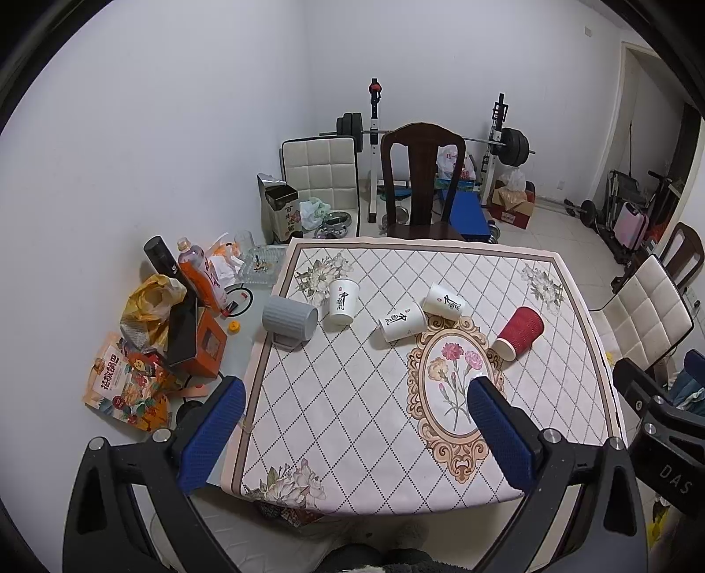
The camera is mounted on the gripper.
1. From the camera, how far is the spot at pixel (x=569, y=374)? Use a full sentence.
The range from the camera to the spot at pixel (x=569, y=374) is 0.49 m.
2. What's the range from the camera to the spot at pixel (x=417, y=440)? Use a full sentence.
The spot at pixel (x=417, y=440) has a depth from the camera of 0.45 m.
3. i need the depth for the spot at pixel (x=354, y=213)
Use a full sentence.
Looking through the camera, the spot at pixel (x=354, y=213) is about 1.46 m away.
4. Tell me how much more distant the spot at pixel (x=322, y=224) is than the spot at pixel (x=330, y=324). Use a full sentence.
The additional distance from the camera to the spot at pixel (x=322, y=224), beyond the spot at pixel (x=330, y=324), is 0.75 m.
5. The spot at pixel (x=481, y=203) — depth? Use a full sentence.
The z-distance from the camera to the spot at pixel (x=481, y=203) is 2.18 m.
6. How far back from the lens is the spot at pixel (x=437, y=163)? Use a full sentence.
The camera is separated from the spot at pixel (x=437, y=163) by 1.97 m.
